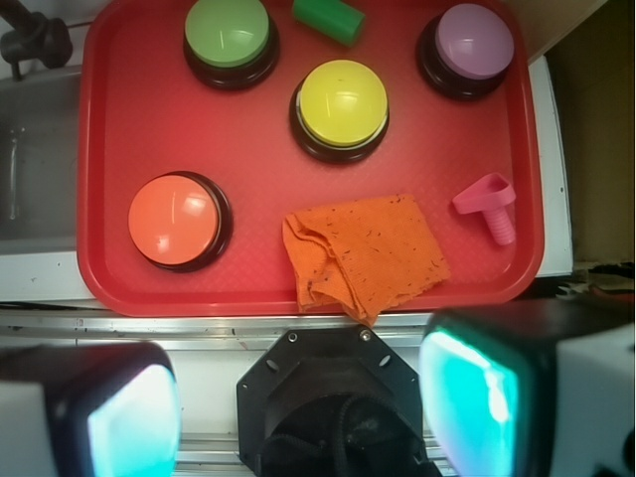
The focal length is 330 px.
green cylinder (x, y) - (328, 17)
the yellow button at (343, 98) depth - 0.257 m.
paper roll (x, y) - Can't see any paper roll.
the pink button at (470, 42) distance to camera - 0.269 m.
